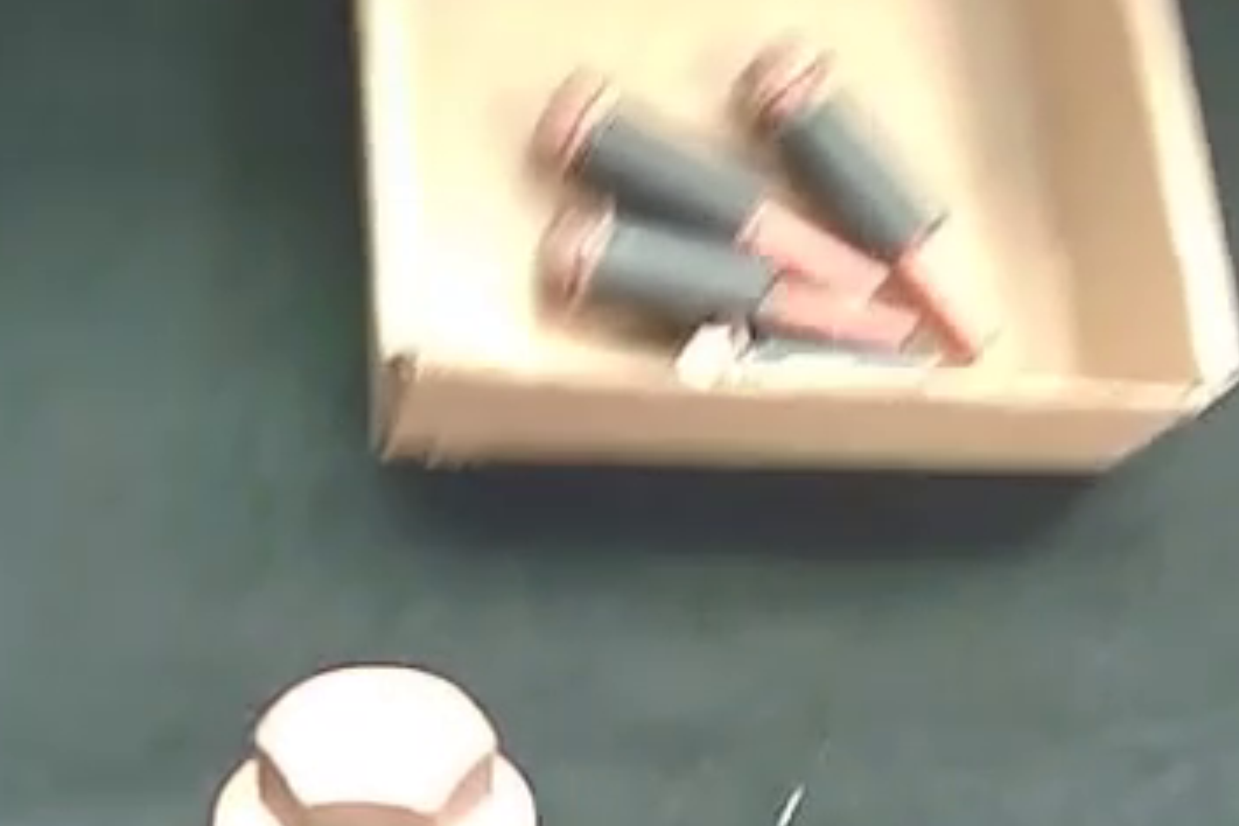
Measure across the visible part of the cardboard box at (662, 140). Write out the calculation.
Real size ≈ 15.5 cm
Edge pixels: (369, 140), (1202, 140)
Apparent size = 1202 - 369 = 833 px
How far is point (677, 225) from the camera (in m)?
0.300
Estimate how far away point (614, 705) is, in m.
0.288
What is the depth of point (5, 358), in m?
0.285
